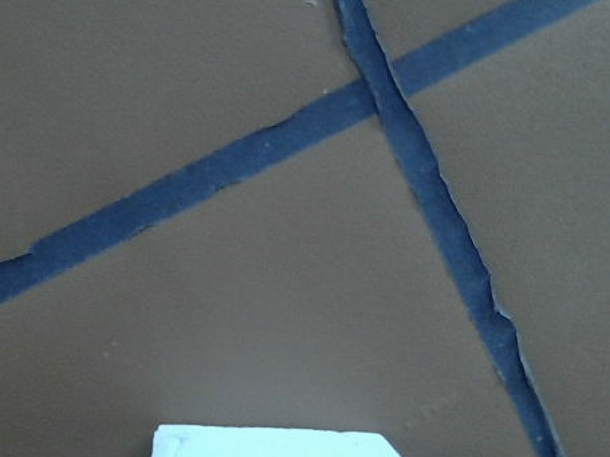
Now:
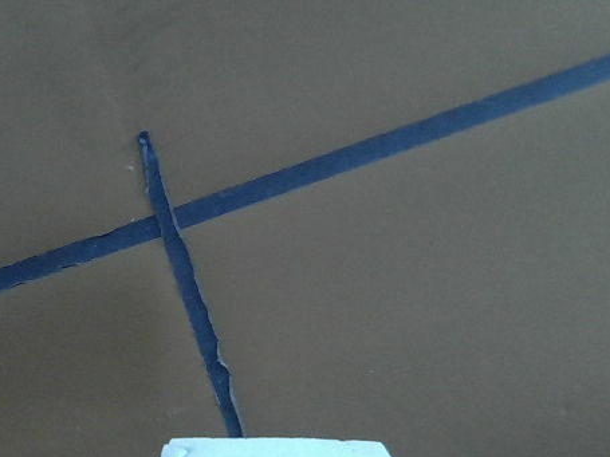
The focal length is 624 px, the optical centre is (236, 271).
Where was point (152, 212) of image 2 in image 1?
[357, 73]
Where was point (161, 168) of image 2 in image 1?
out of view
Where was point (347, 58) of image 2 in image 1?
out of view
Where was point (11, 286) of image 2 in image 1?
[131, 234]
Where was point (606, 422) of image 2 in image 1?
out of view
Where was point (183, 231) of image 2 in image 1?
[412, 98]
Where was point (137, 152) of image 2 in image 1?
out of view
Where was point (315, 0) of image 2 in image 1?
out of view
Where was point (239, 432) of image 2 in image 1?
[540, 426]
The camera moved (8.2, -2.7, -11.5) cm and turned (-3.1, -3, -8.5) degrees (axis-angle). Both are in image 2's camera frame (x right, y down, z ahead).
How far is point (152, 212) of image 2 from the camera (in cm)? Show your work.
Match in image 1: (357, 73)
Lens distortion: small
Without the rotation = (357, 73) rotated by (3.1, 3, 8.5) degrees = (425, 56)
Disparity in x = 425 − 152 = 273 px
Pixels from centre = 425 − 236 = 189 px
Depth = (focal length × move right − pixels from centre × move ahead) / disparity = (624 × 8.2 − 189 × (-11.5)) / 273 = (5116.8 − (-2173.5)) / 273 = 7290.3 / 273 = 26.7 cm
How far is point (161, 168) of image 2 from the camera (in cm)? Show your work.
Match in image 1: out of view, so can't triangulate
Depth by eye ≈ 26.5 cm
